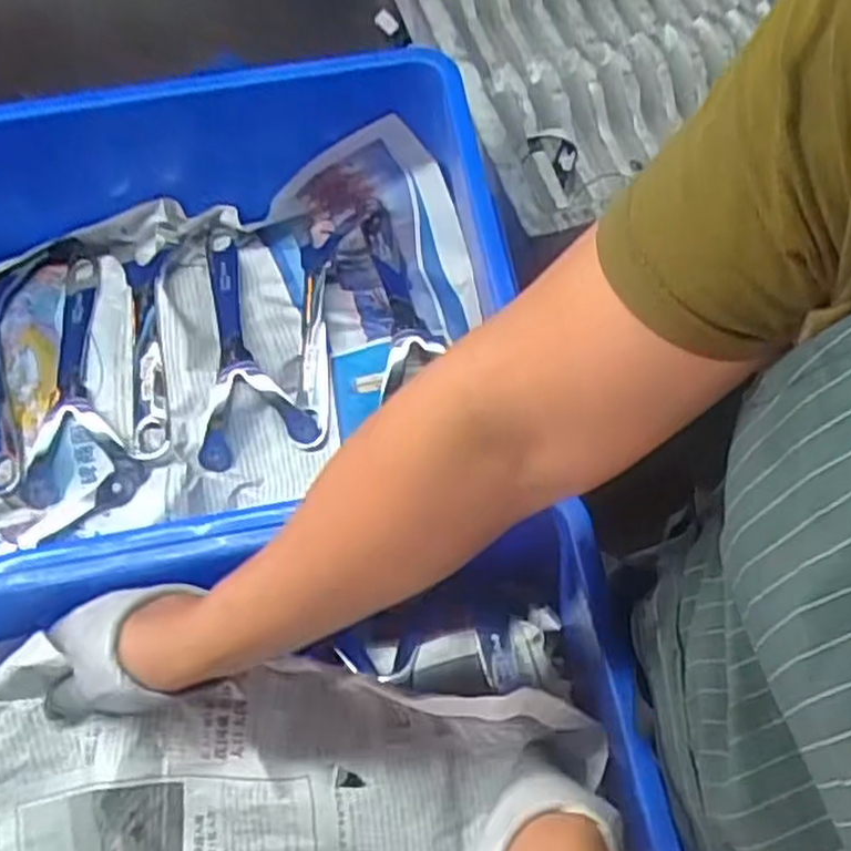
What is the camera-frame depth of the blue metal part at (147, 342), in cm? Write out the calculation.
Edge pixels: (148, 261), (147, 461)
True size parallel to the image plane: about 15.5 cm
Apparent size = sqrt((148 - 147)^2 + (461 - 261)^2) = 200 px
Focal length: about 850 px
Depth = focal length * true size / apparent size = 850 * 15.5 / 200 = 65.9 cm
